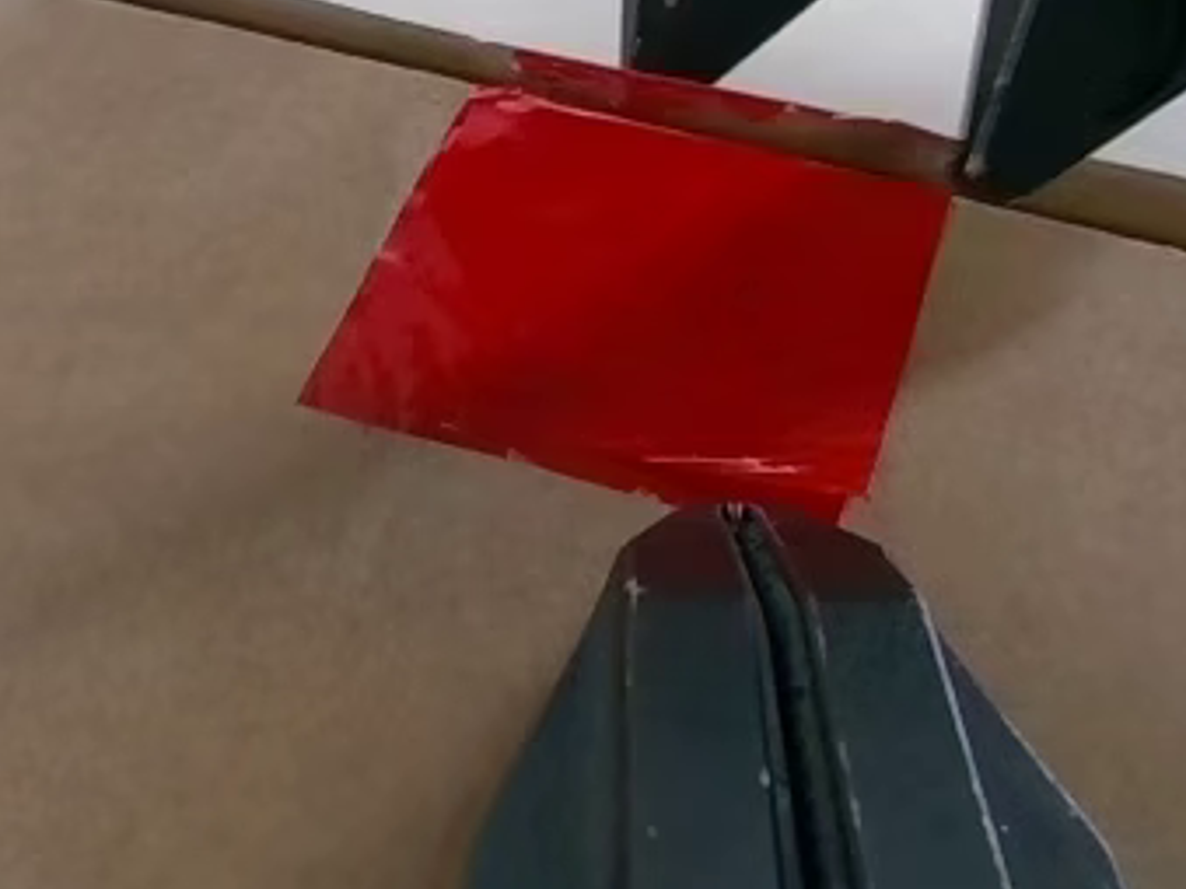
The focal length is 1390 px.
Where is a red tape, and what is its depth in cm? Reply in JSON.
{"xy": [631, 306], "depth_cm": 11.8}
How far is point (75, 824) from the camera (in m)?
0.090
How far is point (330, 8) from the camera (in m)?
0.140
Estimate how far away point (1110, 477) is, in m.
0.108
